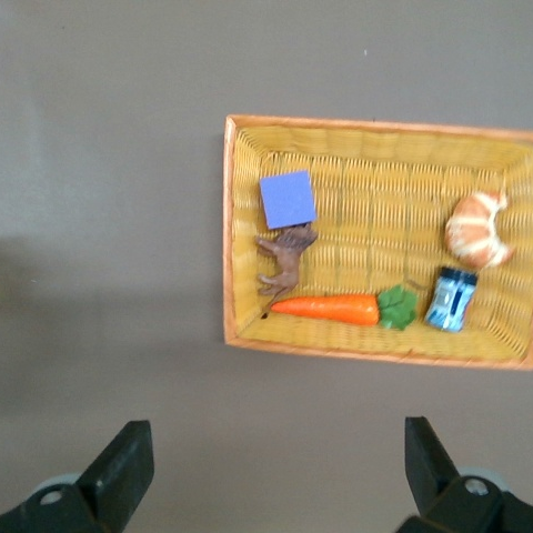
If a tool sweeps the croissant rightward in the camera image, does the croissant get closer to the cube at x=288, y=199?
no

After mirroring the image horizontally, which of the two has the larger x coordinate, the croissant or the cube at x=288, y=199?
the cube

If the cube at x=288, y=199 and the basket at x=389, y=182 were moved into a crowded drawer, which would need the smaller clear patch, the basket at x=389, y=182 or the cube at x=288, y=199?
the cube

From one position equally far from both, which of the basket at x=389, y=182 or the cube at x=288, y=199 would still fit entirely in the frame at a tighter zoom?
the cube

